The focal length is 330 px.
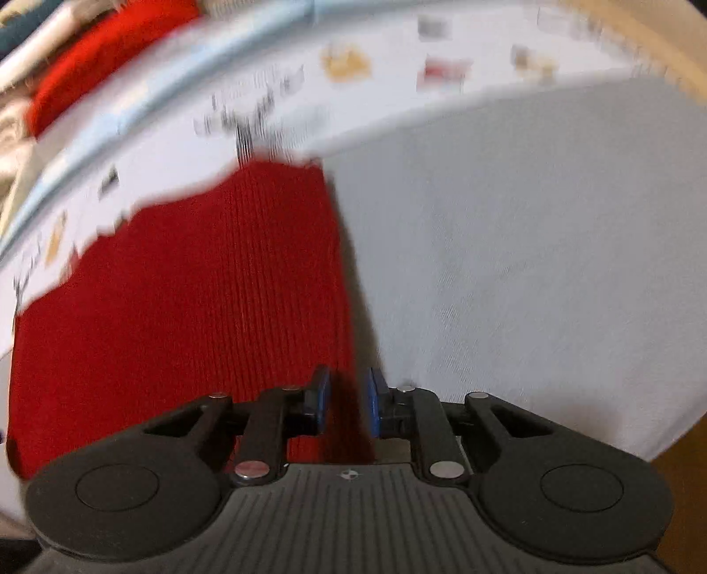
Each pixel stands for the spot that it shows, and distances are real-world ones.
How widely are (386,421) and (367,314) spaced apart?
0.490 ft

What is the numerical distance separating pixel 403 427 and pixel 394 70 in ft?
1.42

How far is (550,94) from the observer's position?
0.29 metres

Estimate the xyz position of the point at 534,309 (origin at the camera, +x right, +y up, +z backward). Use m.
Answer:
(0.130, -0.008, -0.209)

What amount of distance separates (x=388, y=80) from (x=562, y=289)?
1.056 ft

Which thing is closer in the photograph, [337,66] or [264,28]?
[337,66]

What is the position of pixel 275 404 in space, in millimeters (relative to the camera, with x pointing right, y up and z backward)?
(-21, -30, -89)

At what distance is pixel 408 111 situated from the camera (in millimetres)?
317

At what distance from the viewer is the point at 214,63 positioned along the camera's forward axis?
513mm

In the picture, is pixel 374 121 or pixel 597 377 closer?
pixel 597 377

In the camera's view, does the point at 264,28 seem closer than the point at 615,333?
No

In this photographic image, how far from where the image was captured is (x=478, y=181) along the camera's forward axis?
0.857 feet

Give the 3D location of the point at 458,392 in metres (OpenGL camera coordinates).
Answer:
(0.070, -0.061, -0.202)

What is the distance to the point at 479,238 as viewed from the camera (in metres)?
0.24

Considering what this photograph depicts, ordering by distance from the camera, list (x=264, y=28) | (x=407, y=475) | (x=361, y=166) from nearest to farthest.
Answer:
(x=407, y=475)
(x=361, y=166)
(x=264, y=28)

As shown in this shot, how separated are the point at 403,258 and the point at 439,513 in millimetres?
214

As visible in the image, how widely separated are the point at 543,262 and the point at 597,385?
101 millimetres

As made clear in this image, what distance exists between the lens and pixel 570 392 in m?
0.18

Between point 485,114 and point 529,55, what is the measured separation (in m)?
0.19

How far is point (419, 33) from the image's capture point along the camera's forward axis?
1.299ft

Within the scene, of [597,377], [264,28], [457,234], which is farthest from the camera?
[264,28]

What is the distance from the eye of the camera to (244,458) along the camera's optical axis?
0.06 metres

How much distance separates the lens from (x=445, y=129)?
29.5cm
